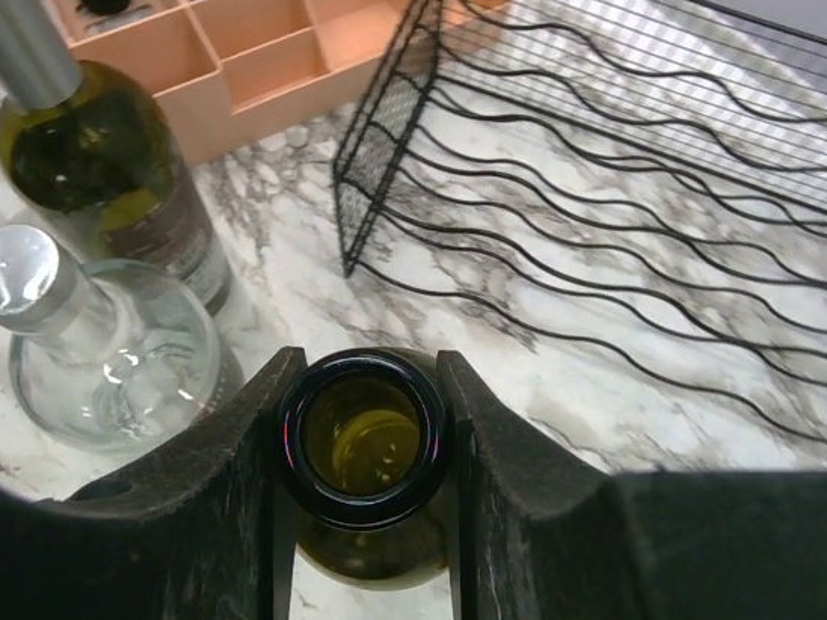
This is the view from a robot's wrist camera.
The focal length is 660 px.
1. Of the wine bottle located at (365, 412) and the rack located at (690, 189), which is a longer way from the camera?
the rack
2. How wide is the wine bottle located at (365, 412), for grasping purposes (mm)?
~27 millimeters
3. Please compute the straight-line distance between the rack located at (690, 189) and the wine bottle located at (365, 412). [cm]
~46.3 centimeters
